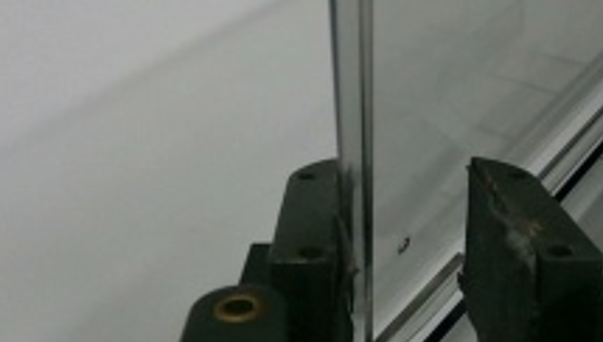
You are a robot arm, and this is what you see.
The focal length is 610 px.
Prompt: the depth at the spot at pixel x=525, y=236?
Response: That's 3 in.

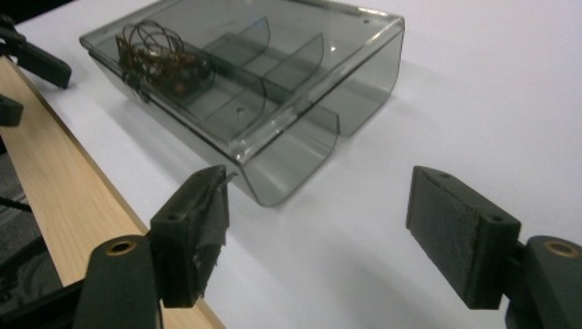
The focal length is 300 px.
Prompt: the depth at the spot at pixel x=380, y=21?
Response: That's 7 in.

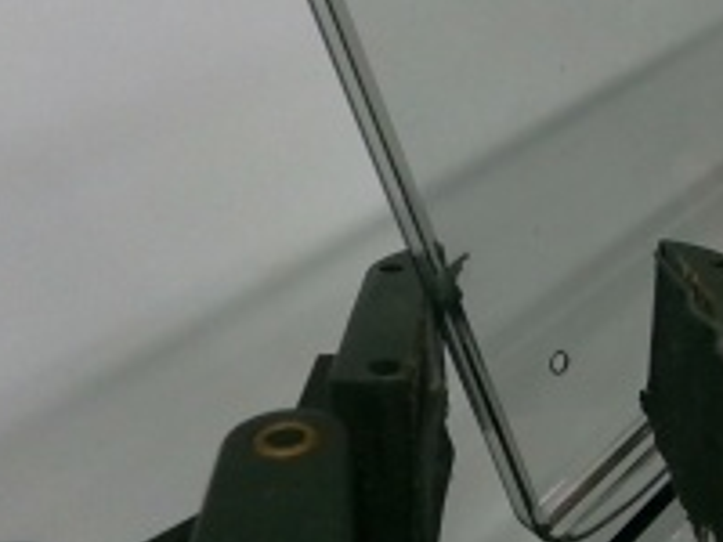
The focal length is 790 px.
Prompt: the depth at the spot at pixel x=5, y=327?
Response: That's 6 in.

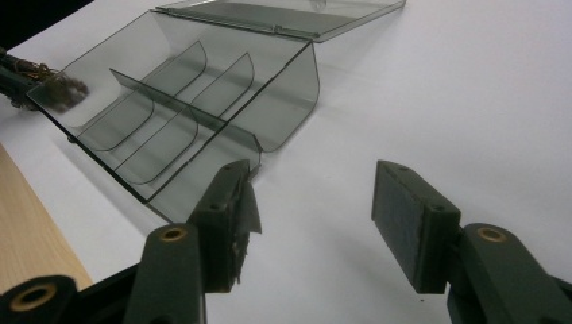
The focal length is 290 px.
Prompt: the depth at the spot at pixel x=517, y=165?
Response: That's 6 in.

